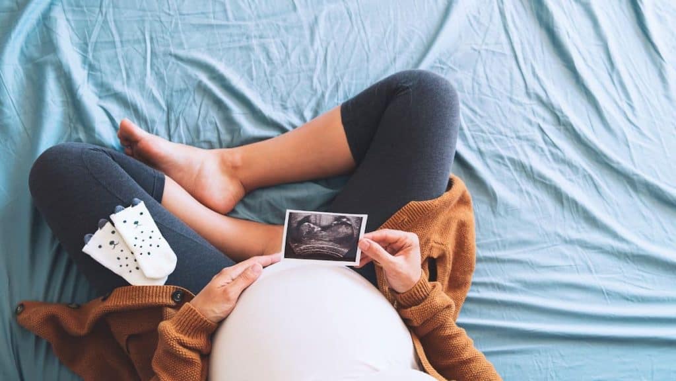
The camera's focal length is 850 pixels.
Prompt: Ignoring perspective, which is bigger, the polka dot sock at (117, 256) or the ultrasound photo? Use a full sentence.
Response: Going by longest dimension, the larger of the polka dot sock at (117, 256) and the ultrasound photo is the polka dot sock.

Prompt: Let me know the depth of the polka dot sock at (117, 256). (Unit: millimetres) Use a full sentence.
Response: Seen from the camera, the polka dot sock at (117, 256) lies at a depth of 1215mm.

